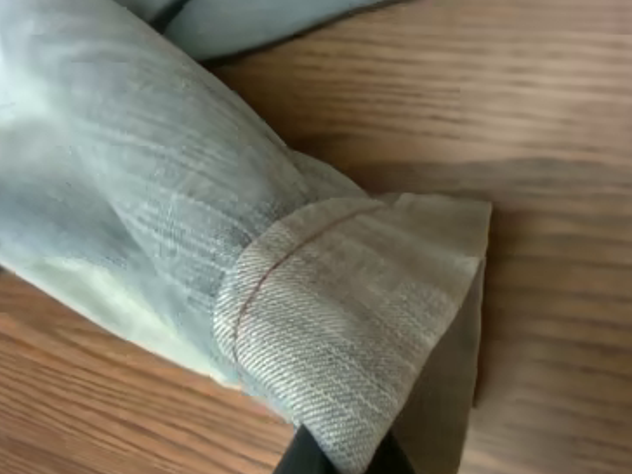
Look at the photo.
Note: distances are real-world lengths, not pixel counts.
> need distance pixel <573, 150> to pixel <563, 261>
4.0 cm
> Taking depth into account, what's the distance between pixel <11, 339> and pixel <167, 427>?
11.1 cm
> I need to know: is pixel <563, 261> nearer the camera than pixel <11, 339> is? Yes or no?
yes
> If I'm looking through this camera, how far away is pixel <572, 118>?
19.6 cm
